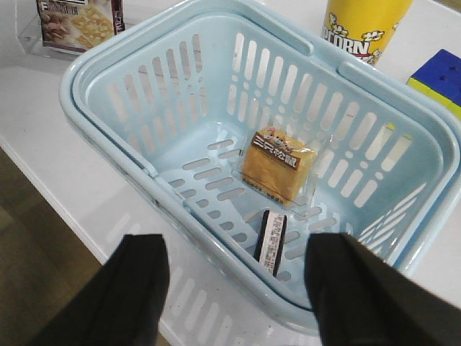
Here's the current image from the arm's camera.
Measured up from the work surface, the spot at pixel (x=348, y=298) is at 32.4cm.
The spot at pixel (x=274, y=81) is 12.3cm above the work surface.
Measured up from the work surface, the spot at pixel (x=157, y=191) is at 18.6cm.
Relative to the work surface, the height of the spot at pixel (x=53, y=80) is 0.0cm.
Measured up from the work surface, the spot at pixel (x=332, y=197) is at 1.7cm.
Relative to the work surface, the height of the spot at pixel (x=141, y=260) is 31.5cm.
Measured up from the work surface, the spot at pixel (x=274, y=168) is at 6.0cm.
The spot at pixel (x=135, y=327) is 32.9cm above the work surface.
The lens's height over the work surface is 40.9cm.
